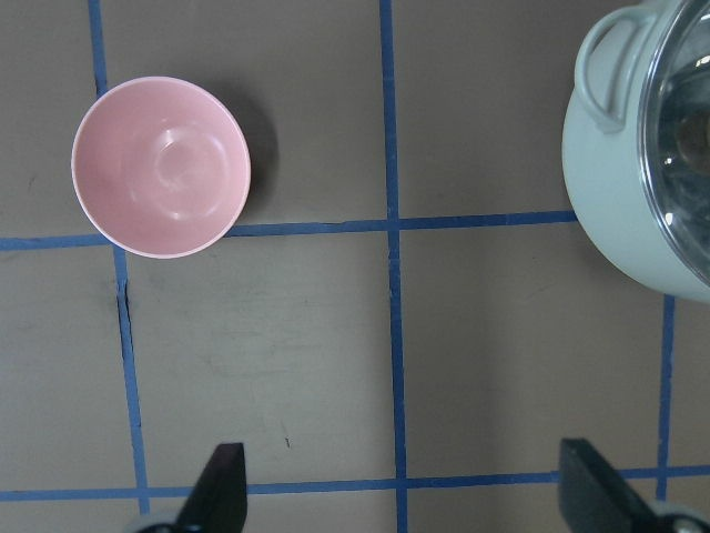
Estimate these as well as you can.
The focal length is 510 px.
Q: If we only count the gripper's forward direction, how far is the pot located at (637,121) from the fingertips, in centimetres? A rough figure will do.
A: 15
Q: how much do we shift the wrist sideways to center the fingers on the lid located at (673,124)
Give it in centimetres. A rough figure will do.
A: 23 right
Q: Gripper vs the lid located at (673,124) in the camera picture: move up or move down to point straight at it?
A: up
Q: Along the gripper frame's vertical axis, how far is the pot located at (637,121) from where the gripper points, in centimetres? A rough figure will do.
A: 13 up
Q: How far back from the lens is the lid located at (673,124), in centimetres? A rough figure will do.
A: 39
